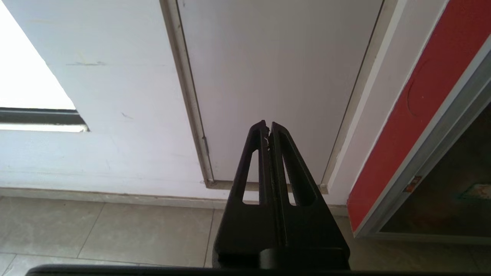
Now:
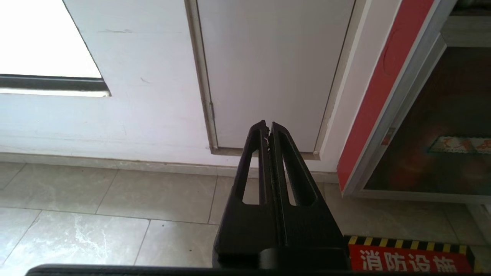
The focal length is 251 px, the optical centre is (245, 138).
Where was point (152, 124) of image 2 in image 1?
[139, 158]
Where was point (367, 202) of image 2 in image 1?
[381, 239]
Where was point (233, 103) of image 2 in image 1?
[229, 137]
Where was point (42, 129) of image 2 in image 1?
[16, 164]
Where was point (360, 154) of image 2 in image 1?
[378, 199]
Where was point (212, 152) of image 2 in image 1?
[207, 186]
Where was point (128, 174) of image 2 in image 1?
[115, 208]
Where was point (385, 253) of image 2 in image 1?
out of view
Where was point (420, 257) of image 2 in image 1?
out of view
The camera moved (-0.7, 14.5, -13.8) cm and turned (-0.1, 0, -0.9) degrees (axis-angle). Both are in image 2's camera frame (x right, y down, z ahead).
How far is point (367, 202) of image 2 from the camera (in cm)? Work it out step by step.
Match in image 1: (381, 239)
Lens distortion: small
Corrected for the turn = (381, 239) rotated by (0.1, 0, 0.9) degrees = (379, 241)
Shift in y = 241 − 202 = 39 px
Pixels from centre = 241 − 138 = 103 px
Depth = (focal length × move down − pixels from centre × move ahead) ÷ shift = (251 × 14.5 − 103 × (-13.8)) ÷ 39 = (3639.5 − (-1421.4)) ÷ 39 = 5060.9 ÷ 39 = 129.8 cm
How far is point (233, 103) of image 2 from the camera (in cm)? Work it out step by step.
Match in image 1: (229, 137)
Lens distortion: small
Corrected for the turn = (229, 137) rotated by (0.1, 0, 0.9) degrees = (229, 136)
Shift in y = 136 − 103 = 33 px
Pixels from centre = 136 − 138 = -2 px
Depth = (focal length × move down − pixels from centre × move ahead) ÷ shift = (251 × 14.5 − (-2) × (-13.8)) ÷ 33 = (3639.5 − 27.6) ÷ 33 = 3611.9 ÷ 33 = 109.5 cm
